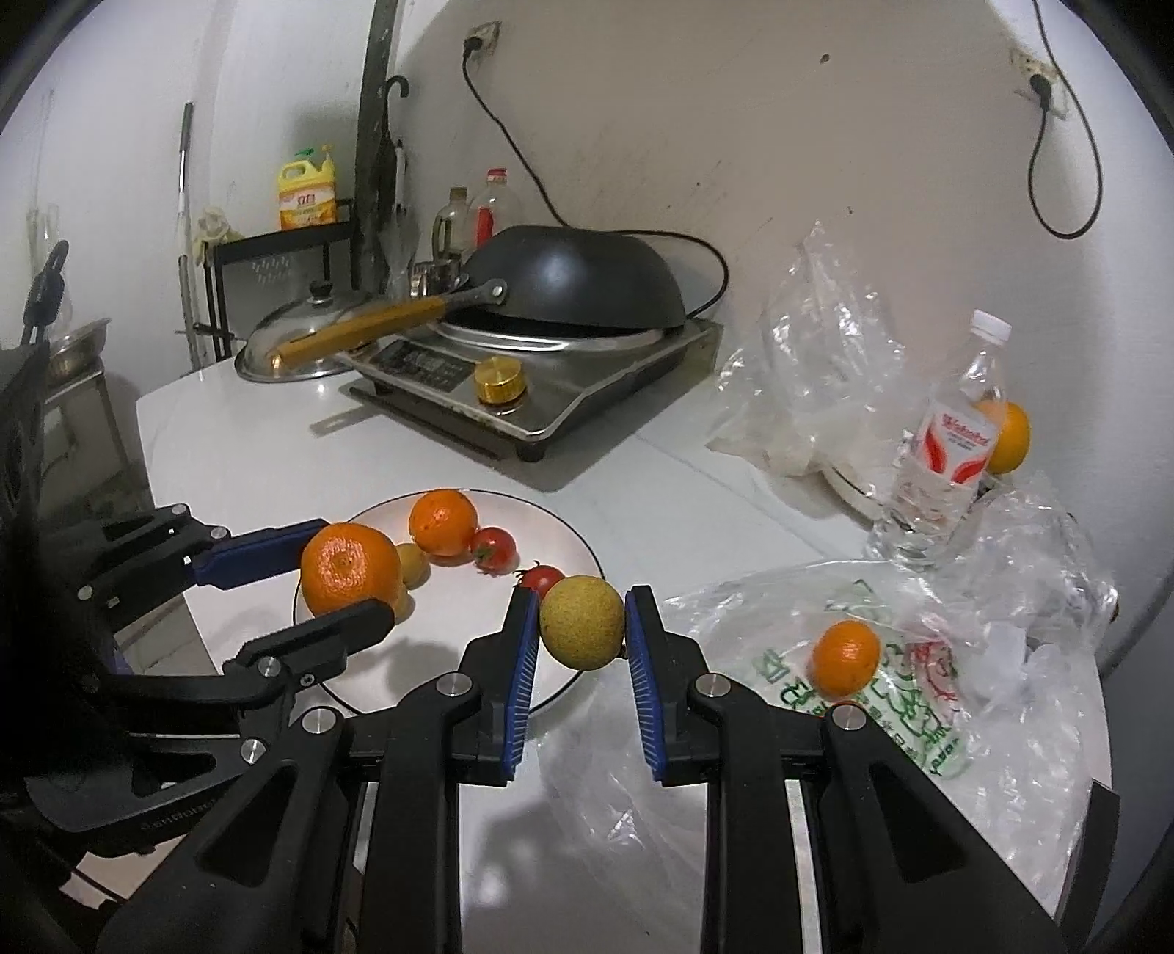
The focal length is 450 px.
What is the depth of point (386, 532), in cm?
28.0
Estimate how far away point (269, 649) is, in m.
0.10
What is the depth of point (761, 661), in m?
0.24
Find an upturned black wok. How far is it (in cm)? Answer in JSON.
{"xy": [580, 283], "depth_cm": 45.1}
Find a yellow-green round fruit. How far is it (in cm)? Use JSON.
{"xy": [580, 621], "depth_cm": 11.1}
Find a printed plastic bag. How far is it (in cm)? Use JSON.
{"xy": [931, 720], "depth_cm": 18.9}
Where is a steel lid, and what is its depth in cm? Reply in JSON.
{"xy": [276, 328], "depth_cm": 56.5}
